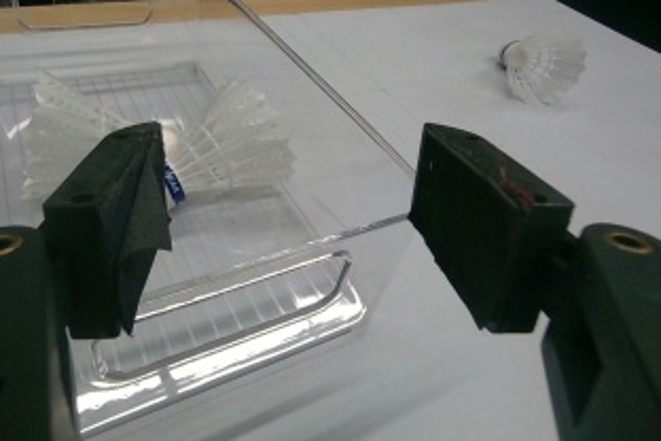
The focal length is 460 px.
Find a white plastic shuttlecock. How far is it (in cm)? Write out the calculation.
Location: (541, 60)
Opposite edges: (543, 34), (543, 102)
Span in pixels = 102 - 34 = 68 px
Real span ≈ 5.8 cm
Depth = focal length × real span / span in pixels = 460 × 5.8 / 68 = 39.2 cm
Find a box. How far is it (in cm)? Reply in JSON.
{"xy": [136, 30], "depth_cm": 34.2}
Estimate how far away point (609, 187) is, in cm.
32.4
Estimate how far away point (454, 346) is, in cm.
21.1
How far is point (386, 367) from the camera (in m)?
0.20
